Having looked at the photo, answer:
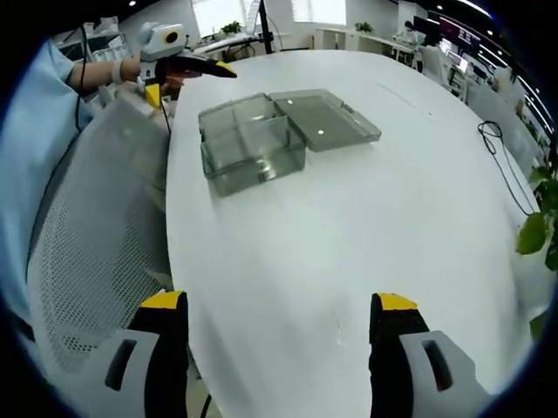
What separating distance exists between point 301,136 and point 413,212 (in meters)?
0.165

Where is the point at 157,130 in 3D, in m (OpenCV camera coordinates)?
(-0.253, -0.171, 0.292)

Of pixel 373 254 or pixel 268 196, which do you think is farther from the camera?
pixel 268 196

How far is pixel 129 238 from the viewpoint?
19.5 cm

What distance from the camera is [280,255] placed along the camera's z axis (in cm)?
17.5

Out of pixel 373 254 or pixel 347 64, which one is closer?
pixel 373 254

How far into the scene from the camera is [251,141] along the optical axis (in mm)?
255

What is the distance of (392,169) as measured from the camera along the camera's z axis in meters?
0.218

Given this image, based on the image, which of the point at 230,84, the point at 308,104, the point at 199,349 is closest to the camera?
the point at 199,349

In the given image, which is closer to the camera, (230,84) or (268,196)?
(268,196)

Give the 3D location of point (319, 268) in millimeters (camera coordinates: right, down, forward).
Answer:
(37, 52, 165)

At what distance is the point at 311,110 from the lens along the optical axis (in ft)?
0.838

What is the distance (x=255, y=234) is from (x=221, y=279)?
0.191 feet

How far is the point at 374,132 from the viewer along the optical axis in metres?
0.216

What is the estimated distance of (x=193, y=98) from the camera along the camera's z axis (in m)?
0.405

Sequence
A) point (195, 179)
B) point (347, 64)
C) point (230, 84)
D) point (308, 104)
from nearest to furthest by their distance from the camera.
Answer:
point (195, 179)
point (308, 104)
point (230, 84)
point (347, 64)

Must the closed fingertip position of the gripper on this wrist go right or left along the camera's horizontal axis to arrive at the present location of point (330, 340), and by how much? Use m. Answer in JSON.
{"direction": "right", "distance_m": 0.040}

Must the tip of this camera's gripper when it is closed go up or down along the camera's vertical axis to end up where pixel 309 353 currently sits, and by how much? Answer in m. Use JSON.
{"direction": "down", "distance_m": 0.061}

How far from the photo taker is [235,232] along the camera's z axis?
7.55 inches

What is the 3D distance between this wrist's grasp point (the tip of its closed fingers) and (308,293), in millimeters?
38

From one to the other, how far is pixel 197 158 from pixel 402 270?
1.022ft

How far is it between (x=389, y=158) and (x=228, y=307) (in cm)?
28.0

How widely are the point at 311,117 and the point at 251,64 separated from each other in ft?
1.812

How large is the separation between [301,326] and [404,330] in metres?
0.099

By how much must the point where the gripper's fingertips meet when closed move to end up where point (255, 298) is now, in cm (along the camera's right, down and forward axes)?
(-2.6, 1.7, 3.1)

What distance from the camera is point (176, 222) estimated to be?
8.08 inches

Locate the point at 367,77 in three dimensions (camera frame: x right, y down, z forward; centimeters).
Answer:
(27.3, -42.0, 41.1)
